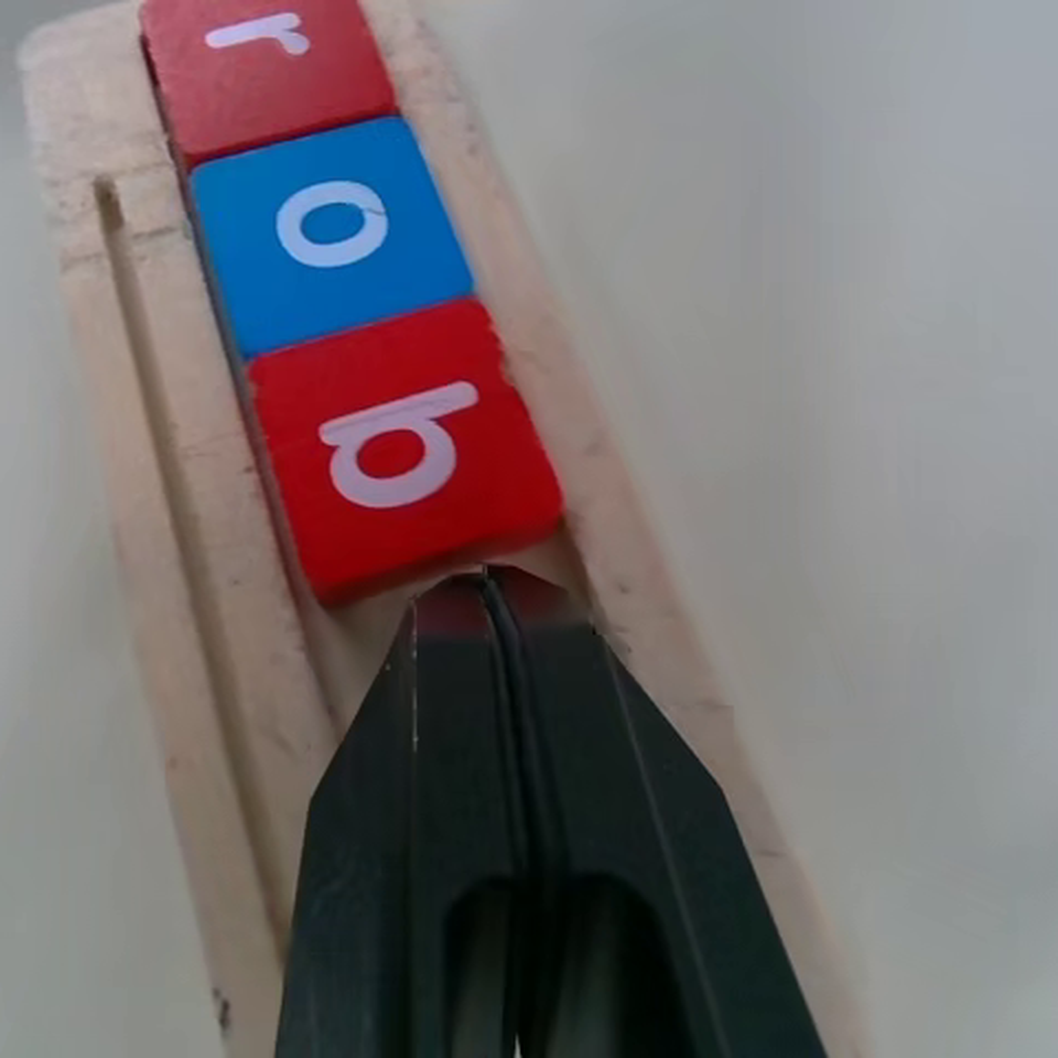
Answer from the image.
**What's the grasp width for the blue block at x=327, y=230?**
About 30 millimeters

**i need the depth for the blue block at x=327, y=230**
About 106 millimeters

